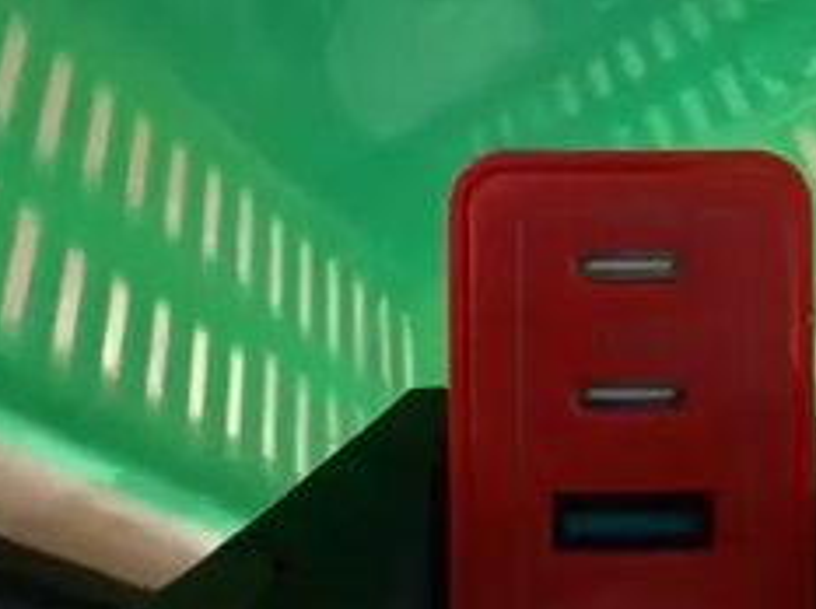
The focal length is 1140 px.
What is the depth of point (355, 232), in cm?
18.6
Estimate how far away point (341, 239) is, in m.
0.183
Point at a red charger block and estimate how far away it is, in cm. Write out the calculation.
Pixel: (632, 253)
Edge pixels: (453, 458), (814, 458)
Span in pixels = 814 - 453 = 361 px
Actual span ≈ 2.6 cm
Distance = focal length * actual span / span in pixels = 1140 * 2.6 / 361 = 8.2 cm
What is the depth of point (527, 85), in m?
0.172
